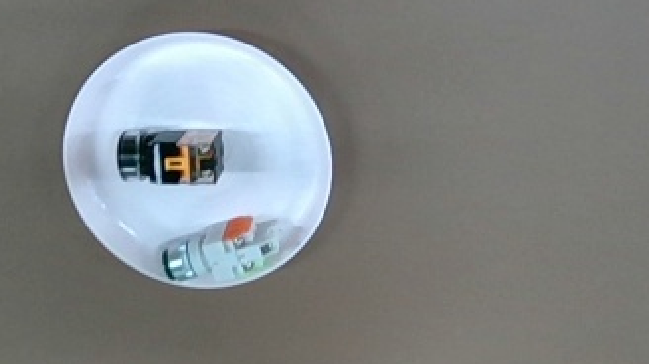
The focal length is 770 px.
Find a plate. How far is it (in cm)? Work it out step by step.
Pixel: (183, 80)
Edge pixels: (64, 160), (331, 160)
Apparent size = 331 - 64 = 267 px
Real size ≈ 18.4 cm
Depth = focal length * real size / apparent size = 770 * 18.4 / 267 = 53.1 cm
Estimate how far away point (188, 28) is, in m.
0.508
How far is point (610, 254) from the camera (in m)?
0.546
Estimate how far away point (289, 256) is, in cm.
53.7
